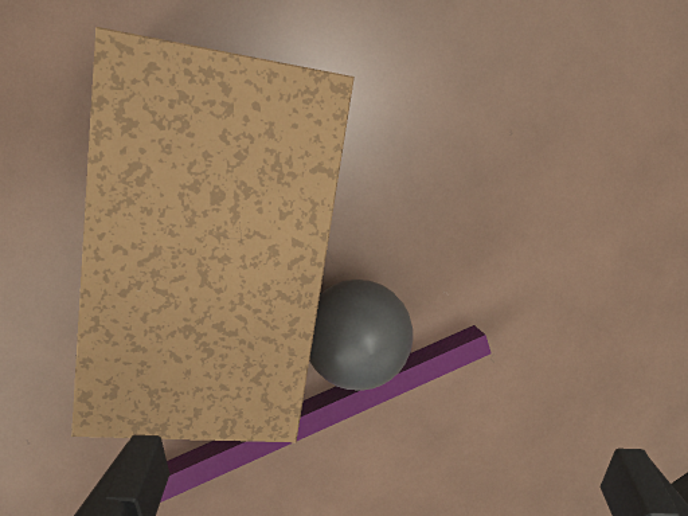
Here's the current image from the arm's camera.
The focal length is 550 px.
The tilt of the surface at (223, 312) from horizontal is 0 deg.
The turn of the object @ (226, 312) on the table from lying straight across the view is 81 deg.
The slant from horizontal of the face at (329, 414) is 0 deg.
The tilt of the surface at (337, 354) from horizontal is 34 deg.
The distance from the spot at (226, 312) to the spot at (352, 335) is 73 millimeters.
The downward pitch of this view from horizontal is 71 deg.
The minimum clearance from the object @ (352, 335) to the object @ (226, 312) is 4 millimeters.
